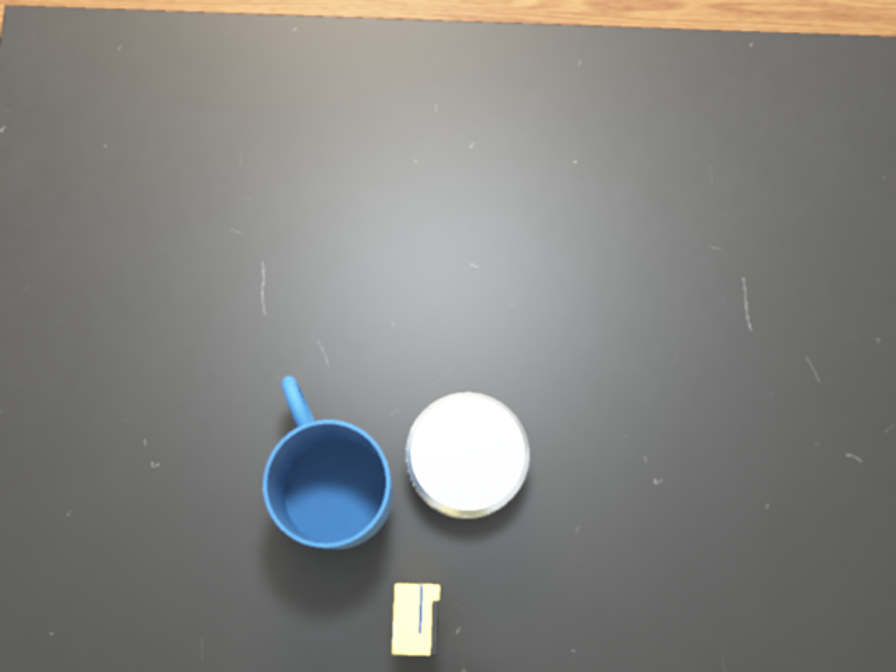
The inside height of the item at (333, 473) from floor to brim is 0.077 m.
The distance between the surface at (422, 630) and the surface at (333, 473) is 0.143 m.
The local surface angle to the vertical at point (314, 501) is 90 degrees.
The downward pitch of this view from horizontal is 77 degrees.
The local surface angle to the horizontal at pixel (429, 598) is 0 degrees.
